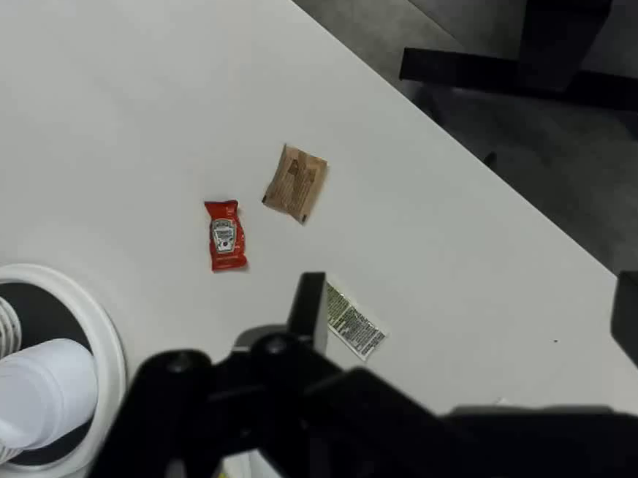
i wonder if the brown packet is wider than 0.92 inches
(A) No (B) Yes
(B) Yes

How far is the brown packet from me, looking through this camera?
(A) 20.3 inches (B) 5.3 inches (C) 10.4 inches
(A) 20.3 inches

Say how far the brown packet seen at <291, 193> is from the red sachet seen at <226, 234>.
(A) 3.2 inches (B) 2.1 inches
(A) 3.2 inches

